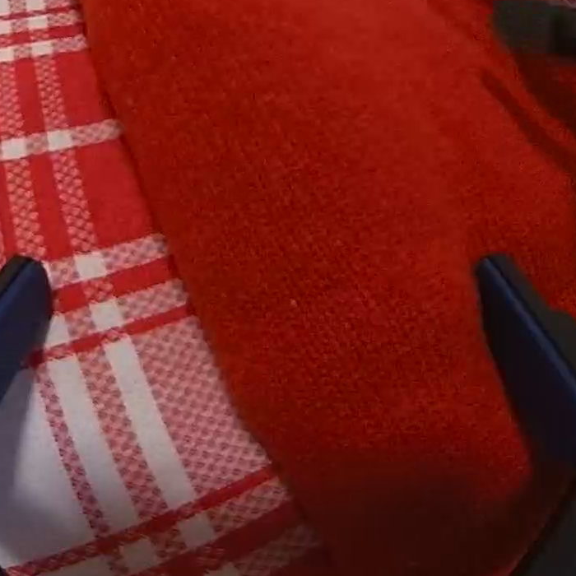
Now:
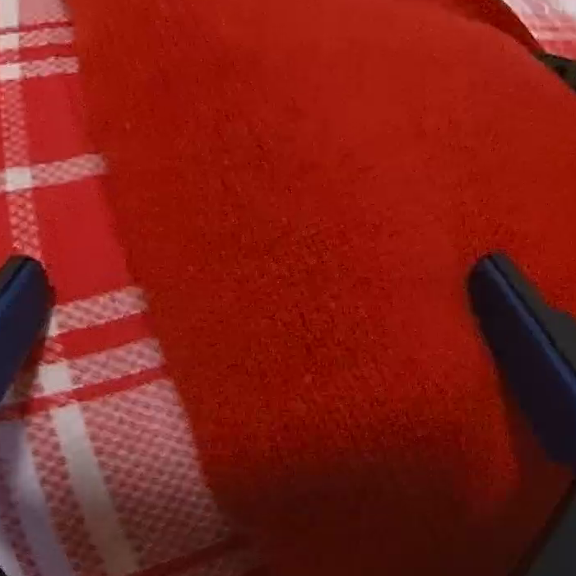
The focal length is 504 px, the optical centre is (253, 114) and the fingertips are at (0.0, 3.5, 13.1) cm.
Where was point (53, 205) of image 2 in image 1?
[94, 162]
